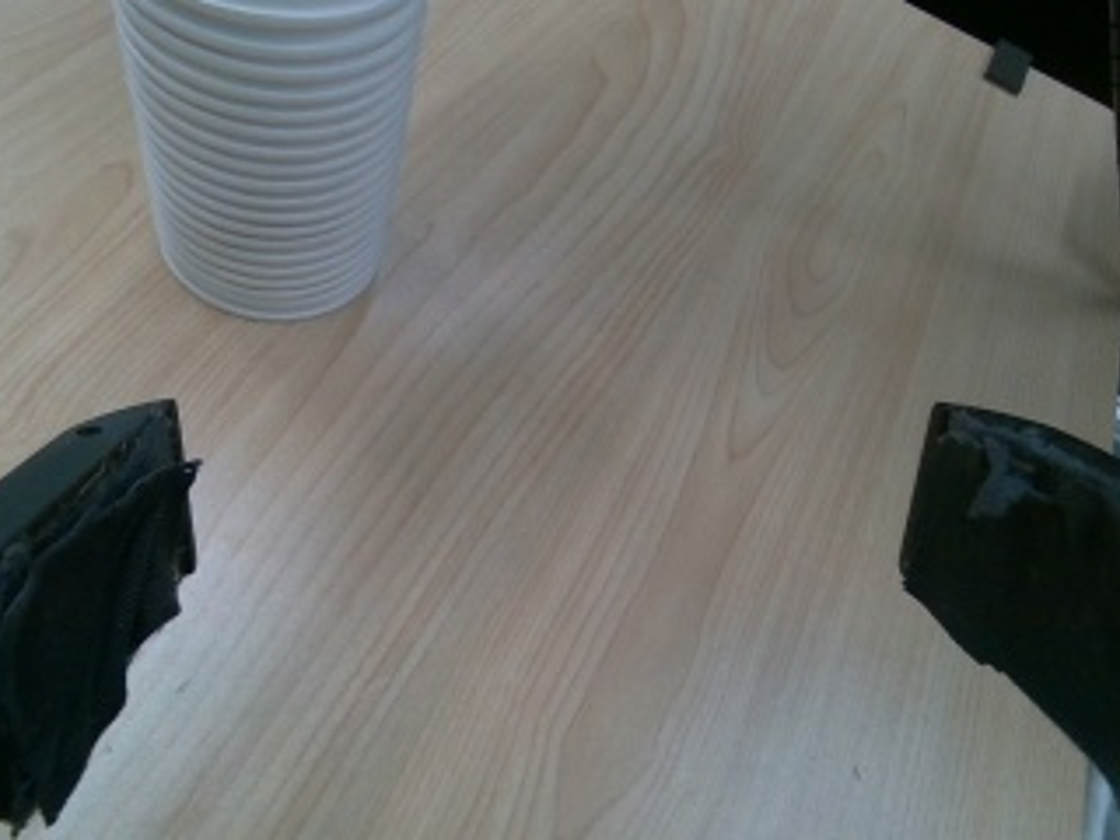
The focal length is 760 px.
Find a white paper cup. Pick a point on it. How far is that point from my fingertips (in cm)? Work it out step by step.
Where the fingertips would meet: pixel (533, 471), depth: about 11.4 cm
White paper cup: pixel (271, 78), depth: about 16.2 cm
Forward = object depth - fingertip depth = 16.2 - 11.4 = 4.8 cm
Right of the fingertips: about -5.2 cm
Down from the fingertips: about -8.1 cm
Straight-line distance = sqrt(forward^2 + right^2 + down^2) = sqrt(4.8^2 + (-5.2)^2 + (-8.1)^2) = 10.8 cm
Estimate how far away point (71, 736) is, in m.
0.063
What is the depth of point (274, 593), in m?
0.194
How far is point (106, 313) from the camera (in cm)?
22.5
